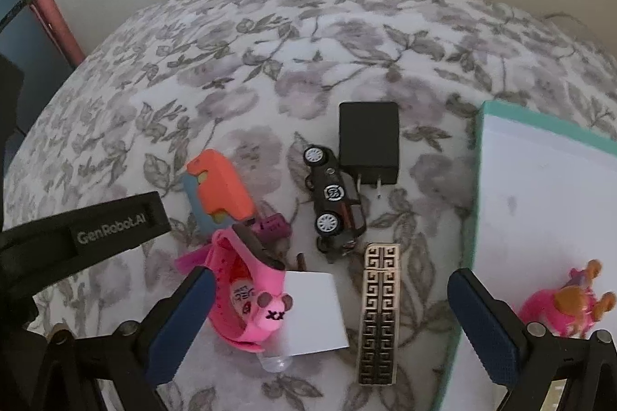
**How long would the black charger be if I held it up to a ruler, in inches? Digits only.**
2.2

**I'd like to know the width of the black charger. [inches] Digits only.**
1.5

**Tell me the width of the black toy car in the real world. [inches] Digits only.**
1.0

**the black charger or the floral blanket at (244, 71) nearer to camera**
black charger

